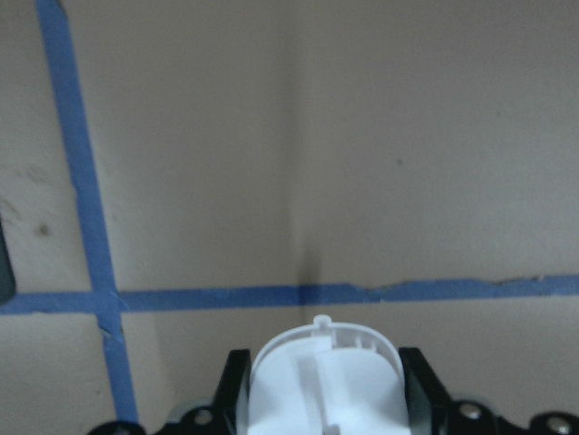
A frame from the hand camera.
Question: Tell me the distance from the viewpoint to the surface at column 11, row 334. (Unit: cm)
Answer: The distance from the camera to the surface at column 11, row 334 is 18.3 centimeters.

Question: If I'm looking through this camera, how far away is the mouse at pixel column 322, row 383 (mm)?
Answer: The mouse at pixel column 322, row 383 is at a depth of 137 millimeters.

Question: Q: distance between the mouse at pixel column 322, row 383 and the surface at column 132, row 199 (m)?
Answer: The segment joining the mouse at pixel column 322, row 383 and the surface at column 132, row 199 has a length of 0.098 meters.

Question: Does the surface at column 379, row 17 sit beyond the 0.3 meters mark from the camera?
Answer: No.

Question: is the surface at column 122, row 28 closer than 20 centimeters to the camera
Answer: Yes.

